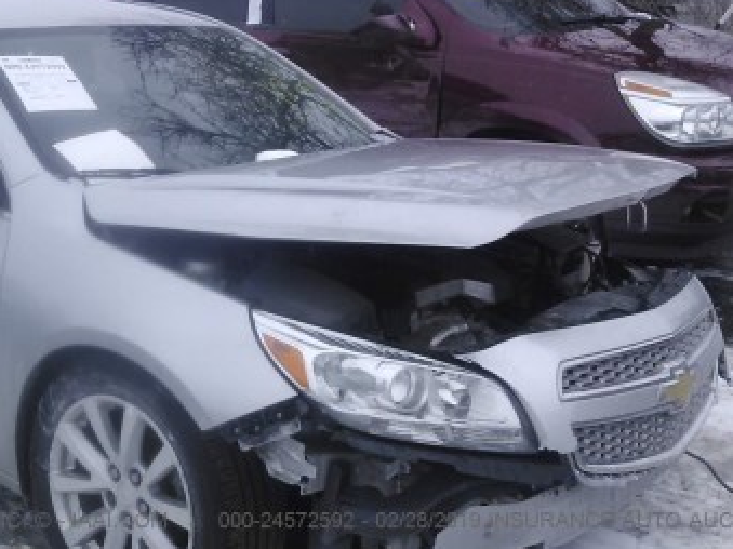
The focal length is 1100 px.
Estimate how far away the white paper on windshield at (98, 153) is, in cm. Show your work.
Opposite edges: (54, 145), (155, 166)
Physical size ≈ 30.7 cm
Apparent size = √((155 - 54)² + (166 - 145)²) = 103 px
Distance from the camera = focal length × physical size / apparent size = 1100 × 30.7 / 103 = 327.9 cm
